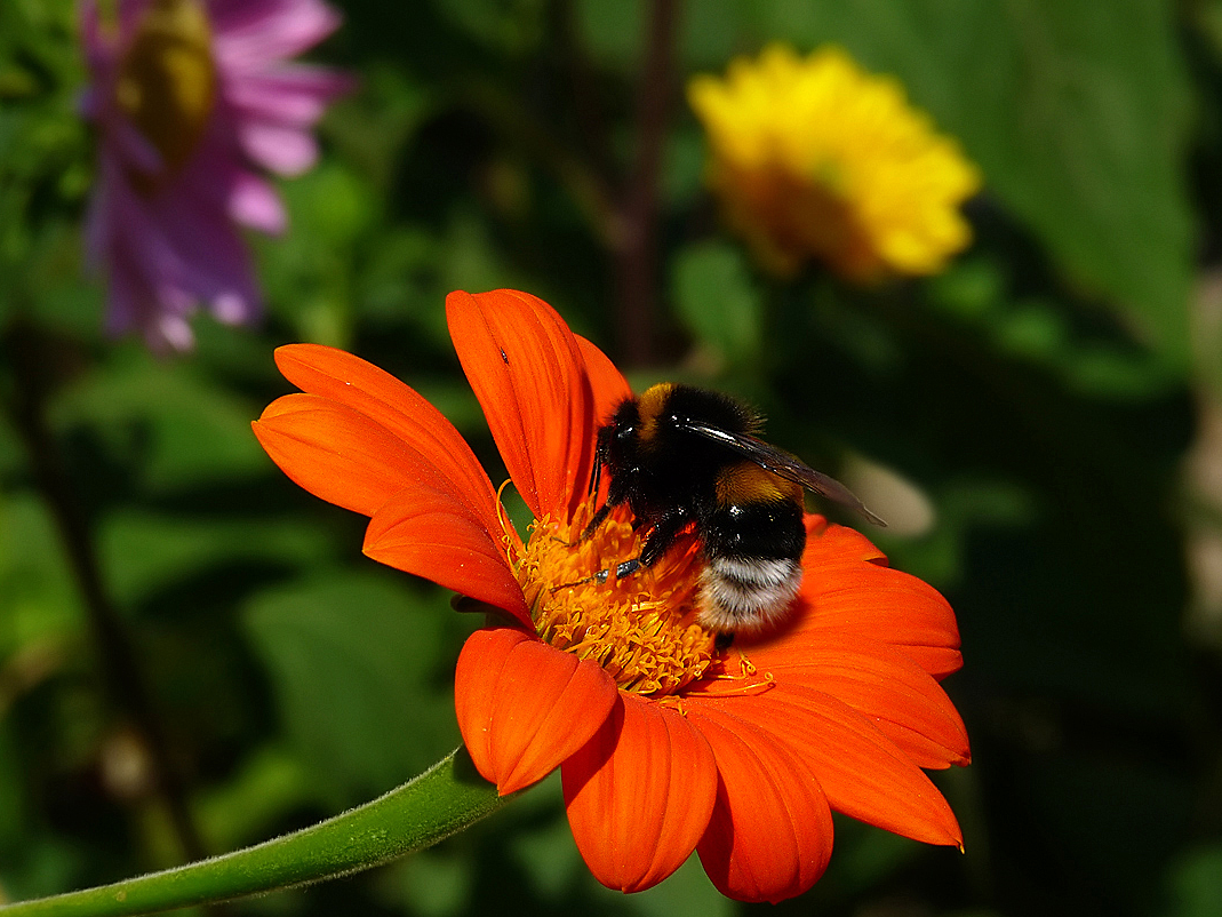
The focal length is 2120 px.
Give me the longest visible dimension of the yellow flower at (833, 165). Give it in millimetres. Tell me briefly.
43 mm end to end.
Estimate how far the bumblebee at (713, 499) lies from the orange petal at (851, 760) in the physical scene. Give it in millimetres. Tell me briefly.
37 mm or so.
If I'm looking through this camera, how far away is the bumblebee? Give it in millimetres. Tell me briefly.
Close to 188 mm.
